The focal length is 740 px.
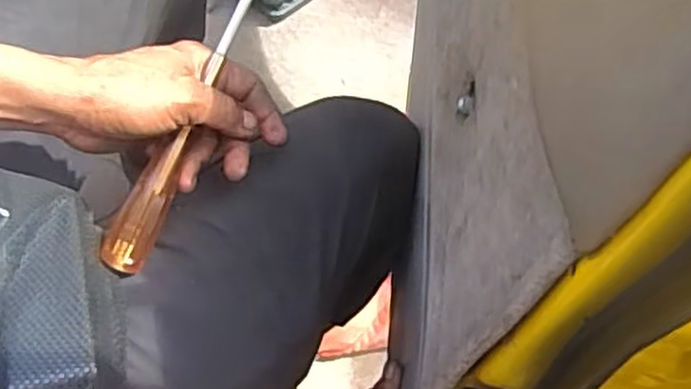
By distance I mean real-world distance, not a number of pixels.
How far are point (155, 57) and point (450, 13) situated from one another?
0.753ft

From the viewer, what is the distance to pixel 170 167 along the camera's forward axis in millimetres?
452

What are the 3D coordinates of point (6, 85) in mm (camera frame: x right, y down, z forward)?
(-192, -62, 400)

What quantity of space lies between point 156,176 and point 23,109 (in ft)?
0.292

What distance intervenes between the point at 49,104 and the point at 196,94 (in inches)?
3.33

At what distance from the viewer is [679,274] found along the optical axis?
25.4 centimetres

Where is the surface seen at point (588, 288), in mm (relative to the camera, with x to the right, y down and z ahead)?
(91, 36, 292)

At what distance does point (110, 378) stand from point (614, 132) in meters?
0.276

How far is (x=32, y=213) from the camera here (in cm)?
42.3

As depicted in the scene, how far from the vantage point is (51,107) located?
0.412 meters

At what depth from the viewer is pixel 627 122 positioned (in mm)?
247

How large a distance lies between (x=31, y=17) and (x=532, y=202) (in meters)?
0.390

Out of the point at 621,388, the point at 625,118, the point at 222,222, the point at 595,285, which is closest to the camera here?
the point at 625,118

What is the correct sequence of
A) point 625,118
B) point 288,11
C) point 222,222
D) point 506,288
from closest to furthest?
1. point 625,118
2. point 506,288
3. point 222,222
4. point 288,11

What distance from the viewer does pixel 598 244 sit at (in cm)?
27.6

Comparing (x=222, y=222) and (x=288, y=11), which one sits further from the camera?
(x=288, y=11)

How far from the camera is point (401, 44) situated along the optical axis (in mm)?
1186

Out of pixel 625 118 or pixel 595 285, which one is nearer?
pixel 625 118

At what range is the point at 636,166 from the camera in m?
0.247

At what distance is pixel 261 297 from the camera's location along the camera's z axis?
0.465 meters

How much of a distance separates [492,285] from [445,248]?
0.114 m

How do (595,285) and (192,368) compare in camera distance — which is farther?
(192,368)

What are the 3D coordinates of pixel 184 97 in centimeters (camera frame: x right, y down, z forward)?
(-9.5, -5.7, 42.8)
